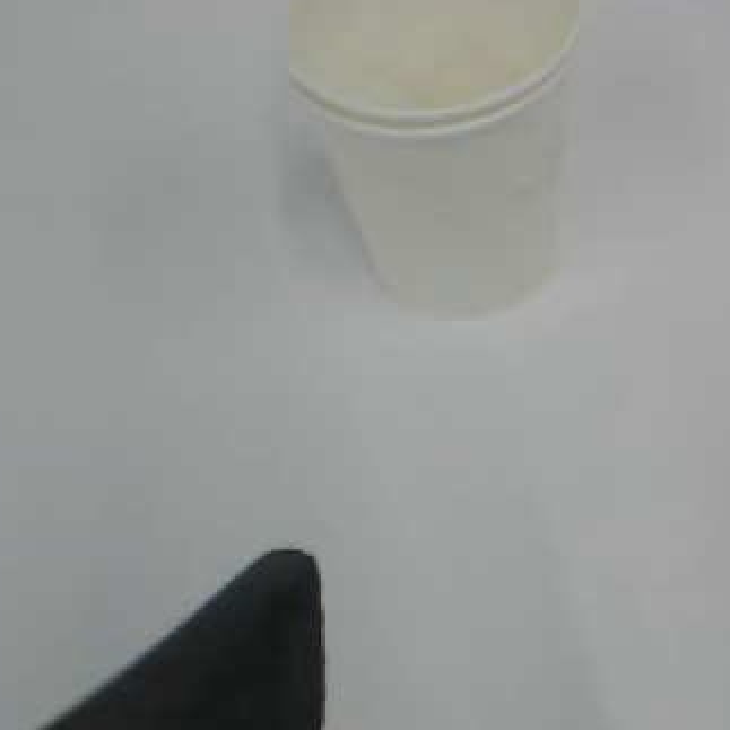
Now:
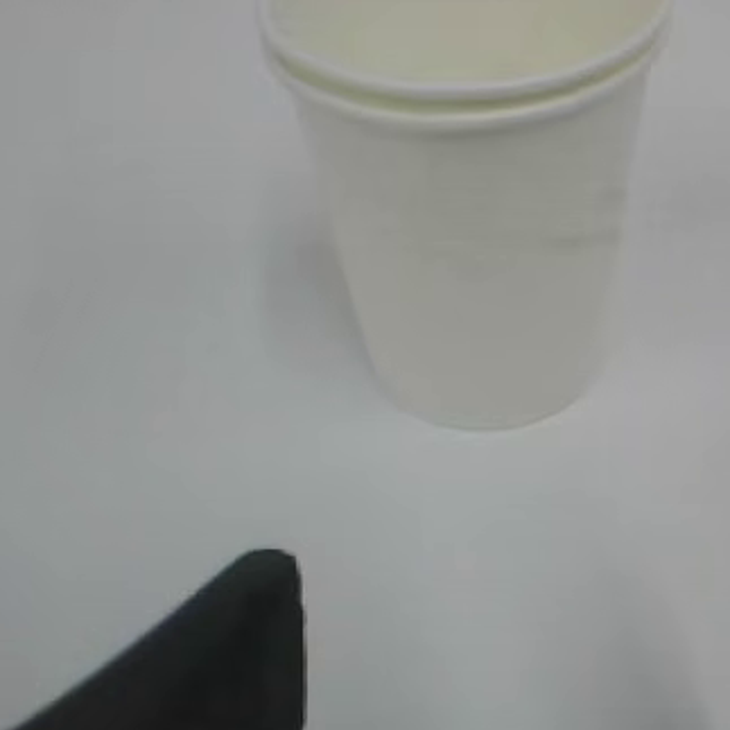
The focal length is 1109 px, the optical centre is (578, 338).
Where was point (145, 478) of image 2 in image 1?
[224, 374]
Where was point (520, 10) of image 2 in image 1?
[473, 8]
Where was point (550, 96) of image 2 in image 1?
[500, 107]
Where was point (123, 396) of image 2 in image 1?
[193, 309]
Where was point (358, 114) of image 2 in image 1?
[361, 131]
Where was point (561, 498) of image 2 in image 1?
[529, 372]
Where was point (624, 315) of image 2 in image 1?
[571, 215]
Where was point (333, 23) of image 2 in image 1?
[331, 40]
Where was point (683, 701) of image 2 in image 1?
[619, 513]
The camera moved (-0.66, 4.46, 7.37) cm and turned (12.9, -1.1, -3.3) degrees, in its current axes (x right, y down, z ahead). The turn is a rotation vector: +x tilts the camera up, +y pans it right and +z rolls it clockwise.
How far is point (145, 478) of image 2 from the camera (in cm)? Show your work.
Match in image 1: (224, 374)
Lens distortion: small
Without the rotation = (224, 374) rotated by (-12.9, 1.1, 3.3) degrees = (228, 608)
Shift in y = 608 − 478 = 130 px
Pixels from centre = 608 − 338 = 270 px
Depth = (focal length × move down − pixels from centre × move ahead) ÷ shift = (1109 × 4.46 − 270 × 7.37) ÷ 130 = (4946.14 − 1989.9) ÷ 130 = 2956.24 ÷ 130 = 22.7 cm
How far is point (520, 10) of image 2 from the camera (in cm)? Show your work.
Match in image 1: (473, 8)
Lens distortion: small
Without the rotation = (473, 8) rotated by (-12.9, 1.1, 3.3) degrees = (510, 262)
Shift in y = 262 − 10 = 252 px
Pixels from centre = 262 − 338 = -76 px
Depth = (focal length × move down − pixels from centre × move ahead) ÷ shift = (1109 × 4.46 − (-76) × 7.37) ÷ 252 = (4946.14 − (-560.12)) ÷ 252 = 5506.26 ÷ 252 = 21.9 cm
